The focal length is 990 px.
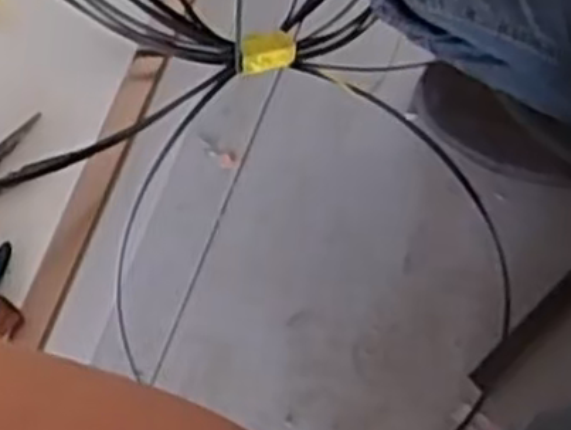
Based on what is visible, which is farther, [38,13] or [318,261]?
[318,261]

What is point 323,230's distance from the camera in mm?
793

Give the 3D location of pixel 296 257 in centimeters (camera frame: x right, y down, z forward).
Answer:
(0.9, 3.4, 78.5)

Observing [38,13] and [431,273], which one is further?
[431,273]

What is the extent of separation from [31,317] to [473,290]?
364mm

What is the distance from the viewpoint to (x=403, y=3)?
50.4cm

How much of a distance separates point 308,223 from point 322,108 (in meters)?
0.10

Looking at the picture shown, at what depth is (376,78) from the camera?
69.3 cm

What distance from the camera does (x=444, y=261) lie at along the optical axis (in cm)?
78.6

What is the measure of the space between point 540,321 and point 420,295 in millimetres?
92

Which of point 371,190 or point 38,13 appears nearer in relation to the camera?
point 38,13

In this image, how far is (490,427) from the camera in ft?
2.44

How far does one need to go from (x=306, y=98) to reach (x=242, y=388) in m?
0.24

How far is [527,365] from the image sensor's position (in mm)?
764

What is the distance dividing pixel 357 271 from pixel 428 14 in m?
0.32

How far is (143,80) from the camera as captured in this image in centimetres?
64.3

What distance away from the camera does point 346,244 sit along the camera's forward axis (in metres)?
0.79

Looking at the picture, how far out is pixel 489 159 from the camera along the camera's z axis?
0.80 meters

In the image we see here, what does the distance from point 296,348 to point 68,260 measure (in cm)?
23.8

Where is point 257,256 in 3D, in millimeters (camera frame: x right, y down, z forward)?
(-23, 32, 783)

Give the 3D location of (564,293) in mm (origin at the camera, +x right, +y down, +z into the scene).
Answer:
(214, 60, 779)
